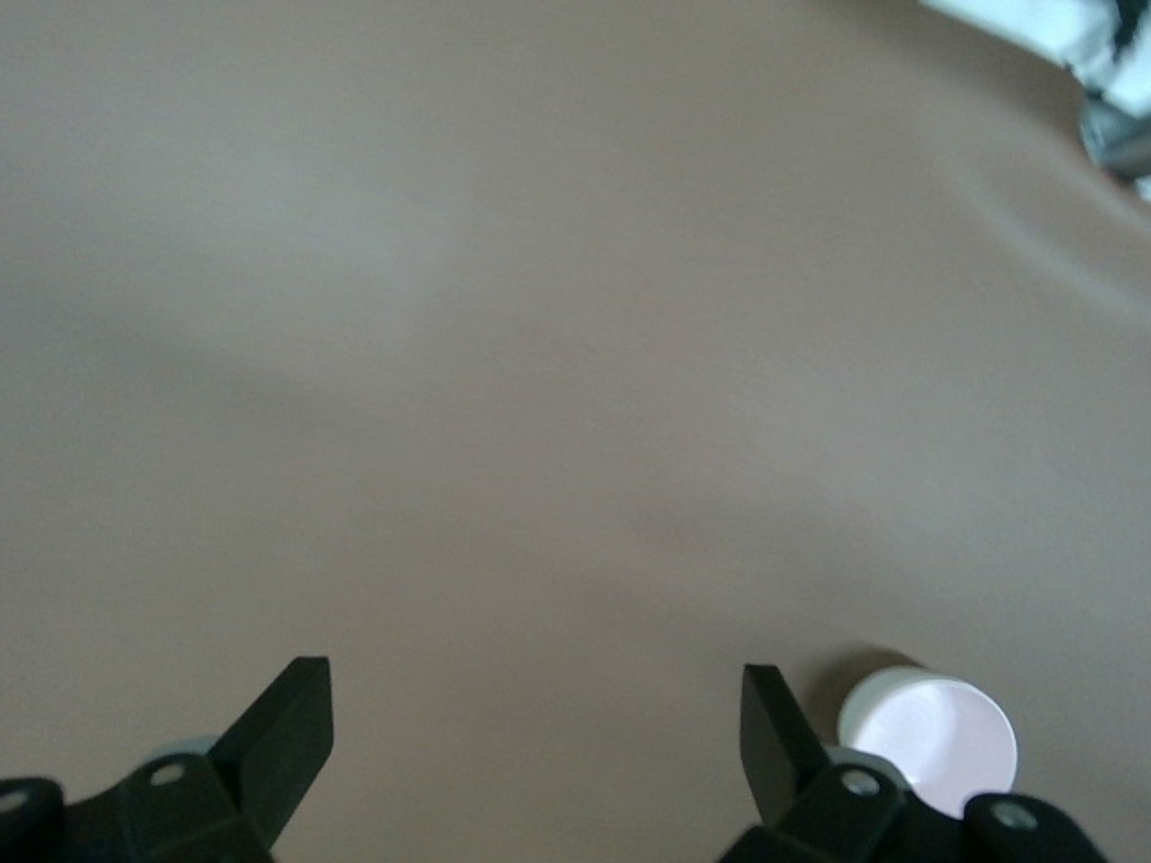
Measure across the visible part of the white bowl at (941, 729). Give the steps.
Real size ≈ 12.7 cm
Opposite edges: (862, 682), (1009, 786)
Apparent size = √((1009 − 862)² + (786 − 682)²) = 180 px
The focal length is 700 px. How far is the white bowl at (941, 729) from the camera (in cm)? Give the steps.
Depth = focal length × real size / apparent size = 700 × 12.7 / 180 = 49.4 cm
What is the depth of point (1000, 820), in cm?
9.4
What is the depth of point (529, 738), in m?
0.531
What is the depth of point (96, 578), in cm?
51.3
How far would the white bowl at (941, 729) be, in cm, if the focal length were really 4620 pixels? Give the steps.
Depth = focal length × real size / apparent size = 4620 × 12.7 / 180 = 326.0 cm
